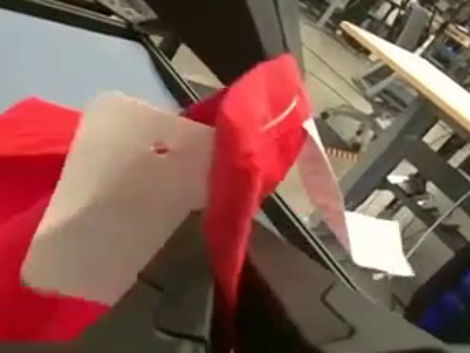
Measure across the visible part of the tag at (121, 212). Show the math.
Real span ≈ 4.2 cm
Edges: (87, 299), (163, 112)
Span in pixels = √((163 - 87)² + (299 - 112)²) = 202 px
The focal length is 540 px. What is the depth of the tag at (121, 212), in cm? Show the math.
Depth = focal length × real span / span in pixels = 540 × 4.2 / 202 = 11.2 cm
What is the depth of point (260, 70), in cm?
10.3
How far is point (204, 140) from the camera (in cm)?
10.7
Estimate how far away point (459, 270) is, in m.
2.20
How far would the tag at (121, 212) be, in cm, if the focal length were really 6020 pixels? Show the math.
Depth = focal length × real span / span in pixels = 6020 × 4.2 / 202 = 125.2 cm
